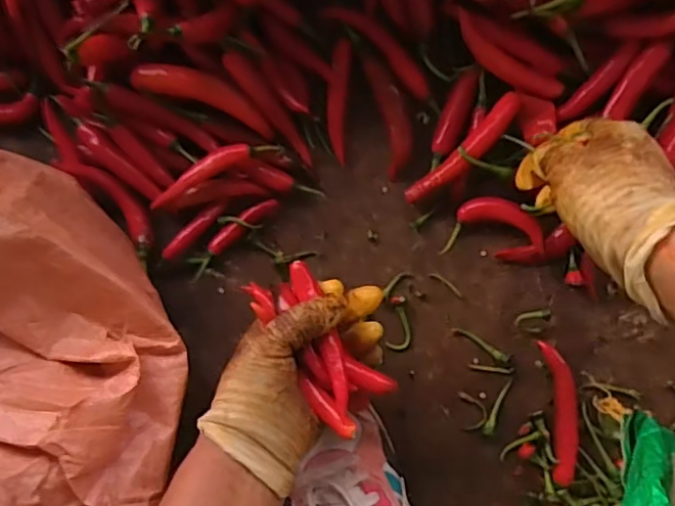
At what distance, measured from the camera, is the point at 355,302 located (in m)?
0.409

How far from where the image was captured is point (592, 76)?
469mm

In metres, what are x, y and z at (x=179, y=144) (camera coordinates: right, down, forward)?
(-0.126, -0.086, 0.492)

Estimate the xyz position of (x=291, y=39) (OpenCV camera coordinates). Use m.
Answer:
(-0.036, -0.167, 0.492)

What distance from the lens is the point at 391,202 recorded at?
497 millimetres

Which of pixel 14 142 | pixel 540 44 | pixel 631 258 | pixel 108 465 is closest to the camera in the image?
pixel 631 258

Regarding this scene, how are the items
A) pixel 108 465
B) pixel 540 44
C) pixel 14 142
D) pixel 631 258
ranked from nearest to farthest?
pixel 631 258, pixel 108 465, pixel 540 44, pixel 14 142

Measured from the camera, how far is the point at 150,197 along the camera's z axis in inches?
19.40

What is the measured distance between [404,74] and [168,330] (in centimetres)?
26.1

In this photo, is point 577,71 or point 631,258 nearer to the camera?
point 631,258

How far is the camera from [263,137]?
48.9 cm

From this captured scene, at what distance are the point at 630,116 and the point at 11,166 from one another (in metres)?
0.434

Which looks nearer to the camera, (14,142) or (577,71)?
(577,71)

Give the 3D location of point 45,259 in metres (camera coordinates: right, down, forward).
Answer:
(-0.182, 0.004, 0.379)

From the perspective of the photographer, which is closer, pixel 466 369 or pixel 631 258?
pixel 631 258

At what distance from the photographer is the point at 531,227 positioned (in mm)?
476

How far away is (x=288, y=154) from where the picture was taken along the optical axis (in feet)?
1.618

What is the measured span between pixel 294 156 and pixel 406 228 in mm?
106

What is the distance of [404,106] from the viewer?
48.8 cm

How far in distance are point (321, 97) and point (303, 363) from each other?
22.1cm

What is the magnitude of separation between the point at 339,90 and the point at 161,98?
0.452ft

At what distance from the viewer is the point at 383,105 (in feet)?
1.604

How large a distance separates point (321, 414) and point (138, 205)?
234 mm
